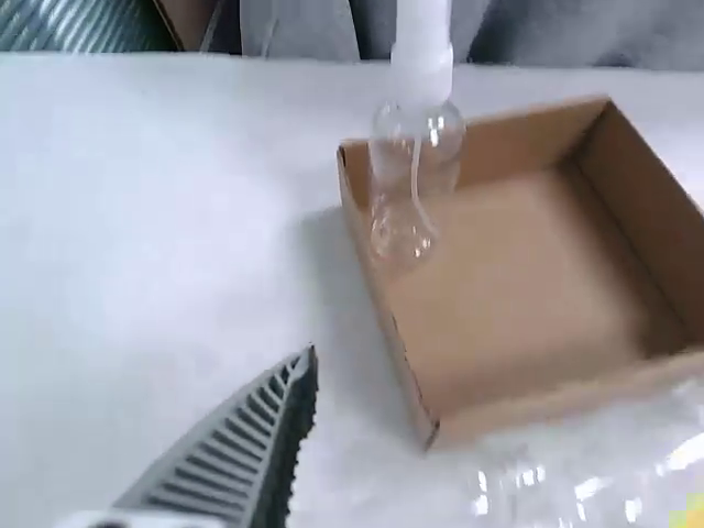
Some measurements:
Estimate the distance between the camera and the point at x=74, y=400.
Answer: 261mm
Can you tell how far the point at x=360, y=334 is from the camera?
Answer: 274mm
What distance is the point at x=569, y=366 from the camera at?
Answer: 257mm
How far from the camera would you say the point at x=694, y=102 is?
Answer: 362mm
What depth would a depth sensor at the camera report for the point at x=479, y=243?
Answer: 306mm
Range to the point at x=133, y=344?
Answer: 276mm
